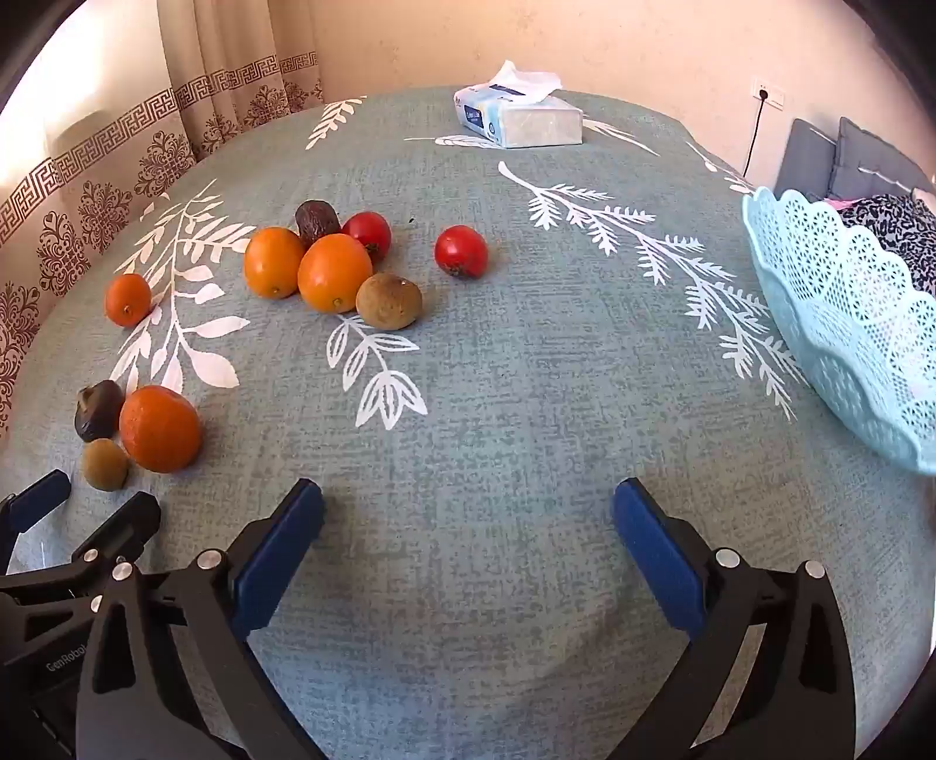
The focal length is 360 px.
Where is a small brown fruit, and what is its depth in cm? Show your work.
Position in the image: (388, 301)
Endpoints: (357, 292), (421, 313)
Size in pixels = √((421 - 357)² + (313 - 292)²) = 67 px
True size ≈ 2.8 cm
Depth = focal length × true size / size in pixels = 360 × 2.8 / 67 = 15.0 cm
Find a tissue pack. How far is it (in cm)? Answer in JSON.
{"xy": [498, 111], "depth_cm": 24.8}
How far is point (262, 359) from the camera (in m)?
0.149
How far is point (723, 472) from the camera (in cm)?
10.7
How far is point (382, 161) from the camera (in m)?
0.272
